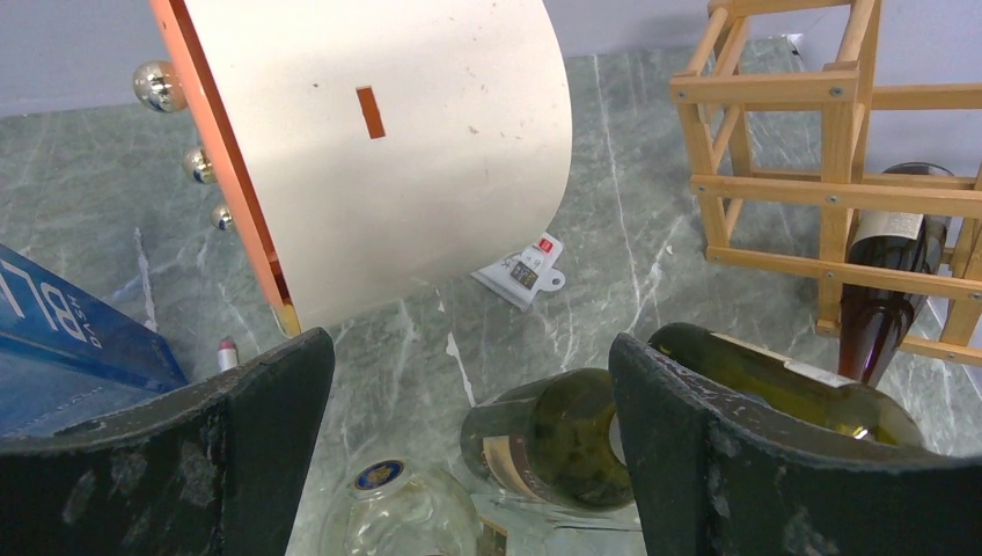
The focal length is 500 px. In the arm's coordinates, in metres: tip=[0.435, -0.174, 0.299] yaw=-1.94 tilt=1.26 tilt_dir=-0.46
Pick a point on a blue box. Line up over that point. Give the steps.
Blue box: at (87, 364)
Where the gripper would land: (385, 420)
Offset right in the image ≈ -0.149 m
Offset up in the image ≈ 0.006 m
Image right, in the arm's axes = (cos(yaw), sin(yaw)) = (cos(-1.94), sin(-1.94)) = (-0.361, -0.933)
Image up, in the arm's axes = (-sin(yaw), cos(yaw)) = (0.933, -0.361)
Move = offset right · image right + offset up · image up = -0.149 · (-0.361, -0.933) + 0.006 · (0.933, -0.361) = (0.059, 0.137) m
New position = tip + move = (0.435, -0.174) + (0.059, 0.137) = (0.494, -0.037) m
Distance to move = √(0.059² + 0.137²) = 0.149 m
Already lined up (within 0.02 m)? 0.149 ≥ 0.02, so no
